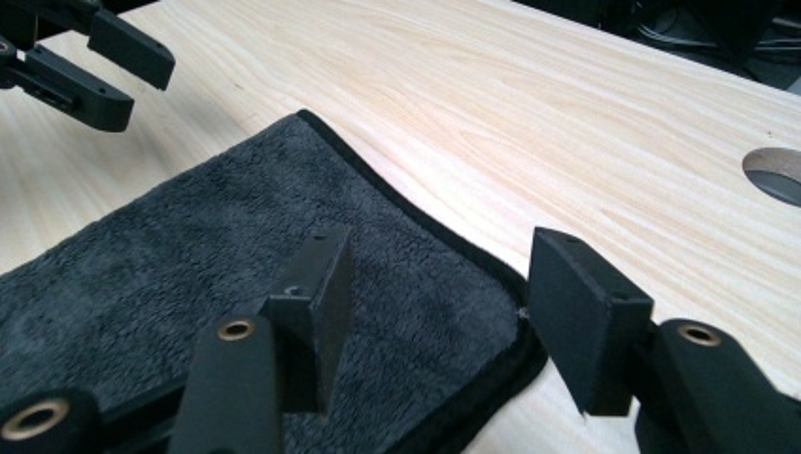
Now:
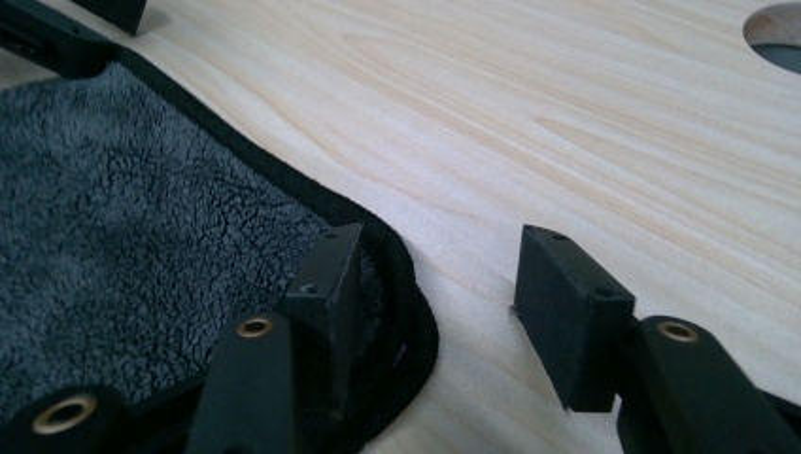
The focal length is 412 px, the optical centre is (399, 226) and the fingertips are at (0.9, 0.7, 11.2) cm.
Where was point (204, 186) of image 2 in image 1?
[390, 233]
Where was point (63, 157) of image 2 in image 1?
[283, 202]
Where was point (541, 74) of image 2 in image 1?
[604, 179]
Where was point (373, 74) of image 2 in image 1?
[485, 164]
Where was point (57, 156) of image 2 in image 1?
[279, 200]
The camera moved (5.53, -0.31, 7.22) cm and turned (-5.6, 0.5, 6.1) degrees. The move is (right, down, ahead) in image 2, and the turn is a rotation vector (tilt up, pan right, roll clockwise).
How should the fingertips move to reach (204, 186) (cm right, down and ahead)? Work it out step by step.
Same point in image 1: (390, 233)
Lens distortion: small
Without the rotation = (390, 233) rotated by (5.6, -0.5, -6.1) degrees = (385, 194)
Shift in x = 385 - 204 = 181 px
Pixels from centre = 385 - 399 = -14 px
Depth = (focal length * move right - pixels from centre * move ahead) / shift = (412 * 5.53 - (-14) * 7.22) / 181 = (2278.36 - (-101.08)) / 181 = 2379.44 / 181 = 13.1 cm
Right of the camera = (x - centre x) * depth / focal length = (204 - 399) * 13.1 / 412 = -6.2 cm
Down from the camera = (y - centre y) * depth / focal length = (186 - 226) * 13.1 / 412 = -1.3 cm
Offset = (right, down, depth) - fingertips = (-6.2, -1.3, 13.1) - (0.9, 0.7, 11.2) = (-7.1, -2.0, 1.9) cm
Between the fingers? no
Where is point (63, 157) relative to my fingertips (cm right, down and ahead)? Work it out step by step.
Same point in image 1: (283, 202)
Lens distortion: small
Without the rotation = (283, 202) rotated by (5.6, -0.5, -6.1) degrees = (274, 174)
Shift in x = 274 - 63 = 211 px
Pixels from centre = 274 - 399 = -125 px
Depth = (focal length * move right - pixels from centre * move ahead) / shift = (412 * 5.53 - (-125) * 7.22) / 211 = (2278.36 - (-902.5)) / 211 = 3180.86 / 211 = 15.1 cm
Right of the camera ~ -12.5 cm
Down from the camera ~ -2.5 cm
Offset = (right, down, depth) - fingertips = (-12.5, -2.5, 15.1) - (0.9, 0.7, 11.2) = (-13.4, -3.2, 3.9) cm
Between the fingers? no
